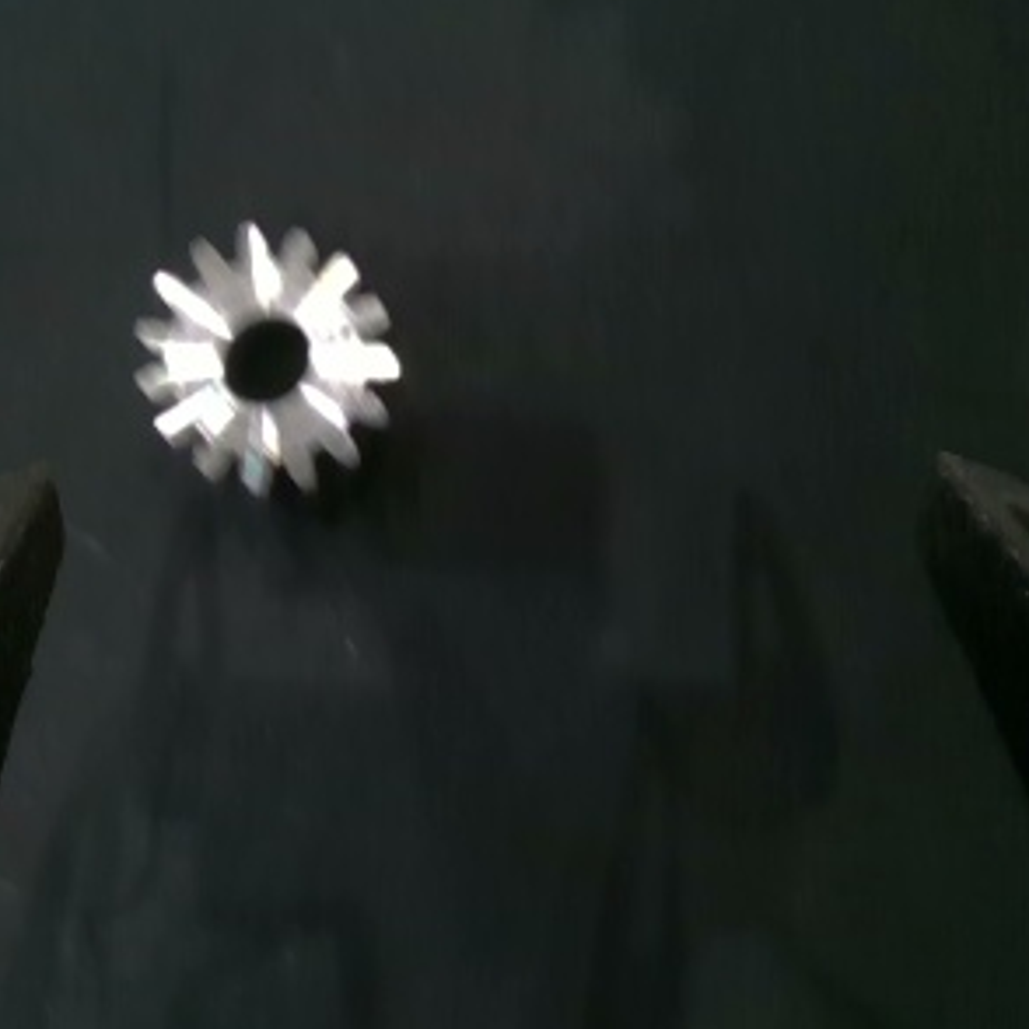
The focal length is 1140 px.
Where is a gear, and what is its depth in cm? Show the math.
Position in the image: (267, 369)
Endpoints: (159, 421), (370, 298)
Apparent size = sqrt((370 - 159)^2 + (421 - 298)^2) = 244 px
Actual size ≈ 4.0 cm
Depth = focal length * actual size / apparent size = 1140 * 4.0 / 244 = 18.7 cm
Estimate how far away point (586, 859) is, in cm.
21.5
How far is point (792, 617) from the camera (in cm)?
20.9
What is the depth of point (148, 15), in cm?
20.5
